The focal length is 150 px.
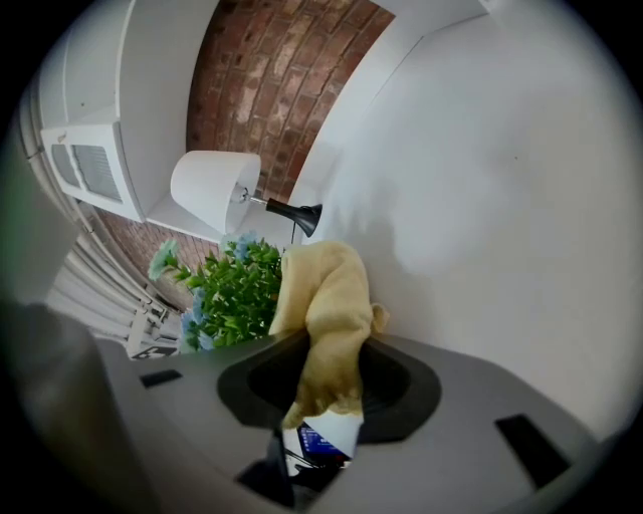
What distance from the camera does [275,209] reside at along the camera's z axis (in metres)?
0.37

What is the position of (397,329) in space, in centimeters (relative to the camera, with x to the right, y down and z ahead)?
(5.5, 5.7, 10.5)

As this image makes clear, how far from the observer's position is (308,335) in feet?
0.32

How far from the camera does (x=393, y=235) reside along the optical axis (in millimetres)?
137

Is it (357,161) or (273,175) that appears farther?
(273,175)

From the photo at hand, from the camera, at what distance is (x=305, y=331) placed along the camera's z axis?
3.82 inches

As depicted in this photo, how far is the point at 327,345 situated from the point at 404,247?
0.10m

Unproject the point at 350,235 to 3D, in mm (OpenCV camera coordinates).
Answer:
(35, -30, 214)

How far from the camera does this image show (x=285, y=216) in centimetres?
38.8

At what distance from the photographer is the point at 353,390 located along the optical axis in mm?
81

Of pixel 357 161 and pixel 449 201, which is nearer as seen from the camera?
pixel 449 201

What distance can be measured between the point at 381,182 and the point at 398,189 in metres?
0.04

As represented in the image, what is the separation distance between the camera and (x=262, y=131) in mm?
399

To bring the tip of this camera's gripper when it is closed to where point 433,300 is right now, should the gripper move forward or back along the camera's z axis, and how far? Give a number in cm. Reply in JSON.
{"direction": "back", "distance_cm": 2.1}

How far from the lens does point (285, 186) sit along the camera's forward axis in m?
0.57

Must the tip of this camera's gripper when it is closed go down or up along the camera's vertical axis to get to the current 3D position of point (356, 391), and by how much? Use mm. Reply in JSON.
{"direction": "down", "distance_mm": 37}

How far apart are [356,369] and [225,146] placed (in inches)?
27.30

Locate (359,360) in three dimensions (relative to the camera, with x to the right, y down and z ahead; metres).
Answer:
(0.022, 0.068, 0.087)

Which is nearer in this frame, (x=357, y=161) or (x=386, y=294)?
(x=386, y=294)

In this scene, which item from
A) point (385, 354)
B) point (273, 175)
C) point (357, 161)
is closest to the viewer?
point (385, 354)

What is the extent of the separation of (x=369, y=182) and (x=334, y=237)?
0.11 meters

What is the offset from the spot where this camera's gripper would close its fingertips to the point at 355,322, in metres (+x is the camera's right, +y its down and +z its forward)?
(0.026, -0.011, -0.015)

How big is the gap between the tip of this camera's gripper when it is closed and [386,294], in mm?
66

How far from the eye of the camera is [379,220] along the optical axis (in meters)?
0.16

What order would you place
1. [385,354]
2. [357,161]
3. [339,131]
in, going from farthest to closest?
[339,131] → [357,161] → [385,354]

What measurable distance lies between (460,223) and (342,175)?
0.955 ft

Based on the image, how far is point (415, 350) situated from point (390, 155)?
0.704 ft
